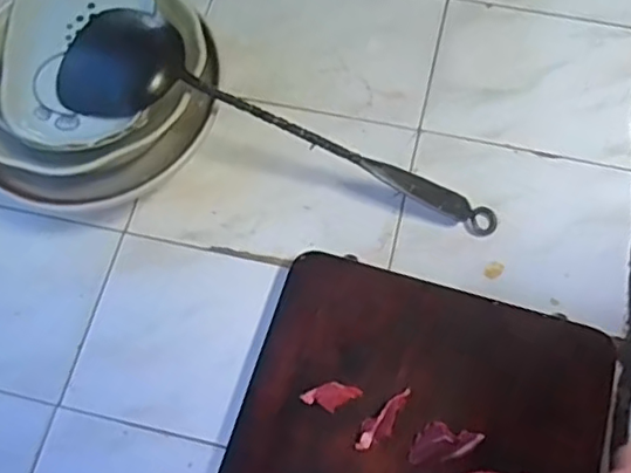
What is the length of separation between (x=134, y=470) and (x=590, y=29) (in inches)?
21.64

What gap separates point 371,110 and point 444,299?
0.630 feet

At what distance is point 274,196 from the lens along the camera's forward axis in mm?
591

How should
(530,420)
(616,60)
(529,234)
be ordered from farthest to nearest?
(616,60), (529,234), (530,420)

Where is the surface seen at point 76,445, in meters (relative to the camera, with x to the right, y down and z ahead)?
(-0.181, 0.159, 0.525)

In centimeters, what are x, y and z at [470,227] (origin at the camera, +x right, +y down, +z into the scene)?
(12.7, -0.7, 56.7)

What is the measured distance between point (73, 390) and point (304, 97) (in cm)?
31.6

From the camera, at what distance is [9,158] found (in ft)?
1.688

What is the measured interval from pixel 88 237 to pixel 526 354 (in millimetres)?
367

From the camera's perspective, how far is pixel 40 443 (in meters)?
0.528

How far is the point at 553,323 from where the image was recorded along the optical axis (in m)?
0.515

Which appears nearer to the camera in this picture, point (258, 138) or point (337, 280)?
point (337, 280)

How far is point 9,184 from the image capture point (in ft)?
1.768

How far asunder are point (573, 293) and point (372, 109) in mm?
233

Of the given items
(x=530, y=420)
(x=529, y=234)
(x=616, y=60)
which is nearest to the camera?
(x=530, y=420)

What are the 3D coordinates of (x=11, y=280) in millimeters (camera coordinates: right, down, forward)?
(-254, 37, 579)

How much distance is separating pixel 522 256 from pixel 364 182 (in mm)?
144

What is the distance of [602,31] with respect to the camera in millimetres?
640

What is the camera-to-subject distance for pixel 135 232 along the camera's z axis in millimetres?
590

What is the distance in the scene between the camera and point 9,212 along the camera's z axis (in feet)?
1.957

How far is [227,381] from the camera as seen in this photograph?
54.1 centimetres

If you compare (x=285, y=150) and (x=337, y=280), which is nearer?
(x=337, y=280)

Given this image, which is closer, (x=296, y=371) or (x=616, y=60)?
(x=296, y=371)
